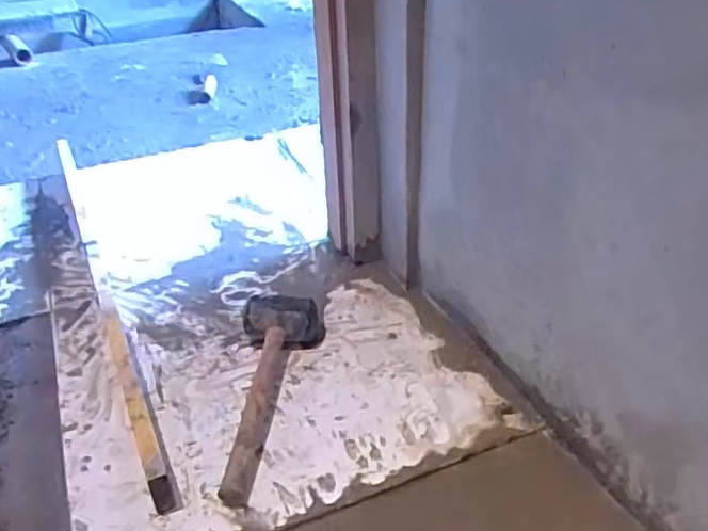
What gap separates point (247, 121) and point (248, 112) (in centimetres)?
2.4

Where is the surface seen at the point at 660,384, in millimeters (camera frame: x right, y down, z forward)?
(264, 103, 579)

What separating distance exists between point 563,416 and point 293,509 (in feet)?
0.980

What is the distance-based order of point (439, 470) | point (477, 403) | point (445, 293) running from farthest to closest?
point (445, 293), point (477, 403), point (439, 470)

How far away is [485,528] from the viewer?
0.654 metres

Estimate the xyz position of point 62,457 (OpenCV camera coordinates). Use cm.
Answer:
(-32.2, 21.2, 73.7)

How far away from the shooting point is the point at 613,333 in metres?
0.616

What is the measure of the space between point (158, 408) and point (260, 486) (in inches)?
7.00

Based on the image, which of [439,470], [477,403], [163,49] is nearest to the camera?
[439,470]

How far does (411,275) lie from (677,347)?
18.56 inches

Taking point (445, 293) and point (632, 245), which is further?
point (445, 293)

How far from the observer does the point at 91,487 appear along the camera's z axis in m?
0.696

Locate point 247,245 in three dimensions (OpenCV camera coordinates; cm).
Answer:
(-17.3, -3.2, 108.8)

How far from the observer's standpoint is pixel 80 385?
83.0 centimetres

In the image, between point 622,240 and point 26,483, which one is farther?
point 26,483

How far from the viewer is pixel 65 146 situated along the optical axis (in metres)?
1.350

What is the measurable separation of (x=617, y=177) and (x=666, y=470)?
26.5cm

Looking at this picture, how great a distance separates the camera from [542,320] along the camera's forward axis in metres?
0.720

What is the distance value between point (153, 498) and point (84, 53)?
171.4cm

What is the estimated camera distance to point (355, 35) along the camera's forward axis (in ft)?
2.699

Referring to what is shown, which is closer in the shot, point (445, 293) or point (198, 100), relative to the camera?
point (445, 293)

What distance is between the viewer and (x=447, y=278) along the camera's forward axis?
2.952 feet

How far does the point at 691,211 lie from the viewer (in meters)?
0.503
